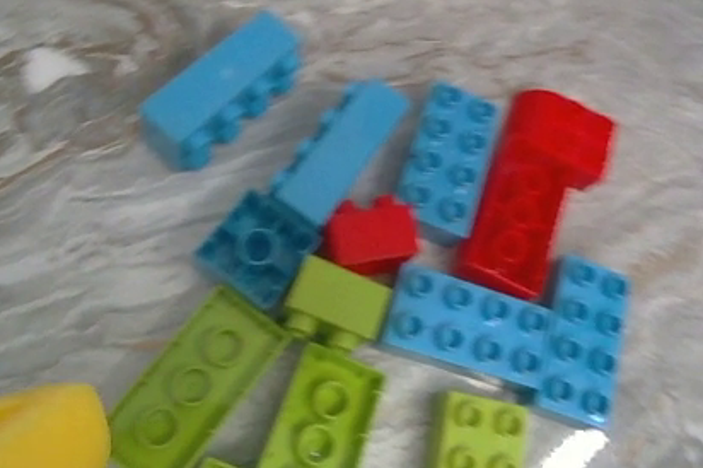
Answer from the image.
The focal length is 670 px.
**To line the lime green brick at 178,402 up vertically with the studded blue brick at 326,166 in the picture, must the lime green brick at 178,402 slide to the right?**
yes

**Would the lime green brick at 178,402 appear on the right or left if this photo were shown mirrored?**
right

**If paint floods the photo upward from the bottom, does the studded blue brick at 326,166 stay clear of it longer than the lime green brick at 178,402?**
yes

